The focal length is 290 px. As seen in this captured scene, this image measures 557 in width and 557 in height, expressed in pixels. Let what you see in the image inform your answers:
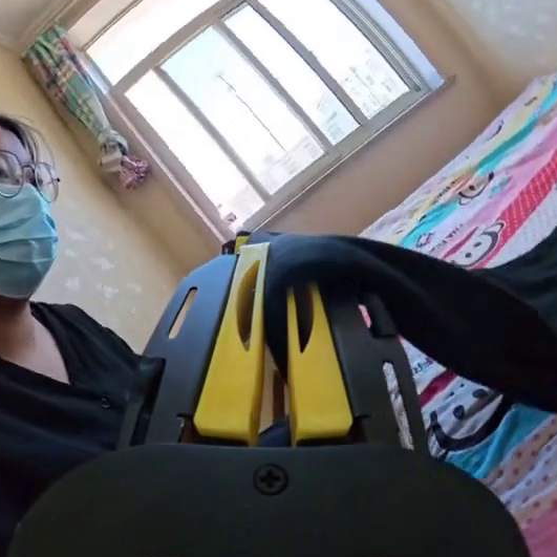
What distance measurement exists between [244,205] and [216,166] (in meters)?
0.326

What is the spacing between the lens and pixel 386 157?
1.614 meters

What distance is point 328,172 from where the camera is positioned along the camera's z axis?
1.654 m

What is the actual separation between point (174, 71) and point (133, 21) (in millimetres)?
628

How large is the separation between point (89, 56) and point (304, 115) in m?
1.775

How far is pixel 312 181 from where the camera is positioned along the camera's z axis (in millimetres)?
1705

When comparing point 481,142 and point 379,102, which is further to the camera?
point 379,102

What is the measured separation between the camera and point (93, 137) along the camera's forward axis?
1.449 metres

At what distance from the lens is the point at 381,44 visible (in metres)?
1.583

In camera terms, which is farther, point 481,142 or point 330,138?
point 330,138

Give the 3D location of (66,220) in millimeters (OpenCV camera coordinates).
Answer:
(-928, -238, 1066)

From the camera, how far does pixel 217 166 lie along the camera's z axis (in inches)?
72.16

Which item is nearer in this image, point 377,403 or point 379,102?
point 377,403

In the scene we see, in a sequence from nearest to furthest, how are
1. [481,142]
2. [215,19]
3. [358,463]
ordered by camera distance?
[358,463]
[481,142]
[215,19]

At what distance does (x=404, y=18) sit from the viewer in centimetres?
134.4

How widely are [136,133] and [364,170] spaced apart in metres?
1.440

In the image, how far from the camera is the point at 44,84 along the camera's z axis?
1.299 meters

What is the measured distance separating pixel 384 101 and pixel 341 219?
3.068ft

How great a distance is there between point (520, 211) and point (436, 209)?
15.21 inches

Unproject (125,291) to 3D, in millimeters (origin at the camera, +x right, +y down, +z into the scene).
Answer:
(-676, 64, 1194)

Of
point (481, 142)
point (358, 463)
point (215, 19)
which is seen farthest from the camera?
point (215, 19)

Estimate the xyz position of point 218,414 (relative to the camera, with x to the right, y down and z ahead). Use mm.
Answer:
(-14, 32, 64)

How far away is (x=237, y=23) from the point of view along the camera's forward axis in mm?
1553
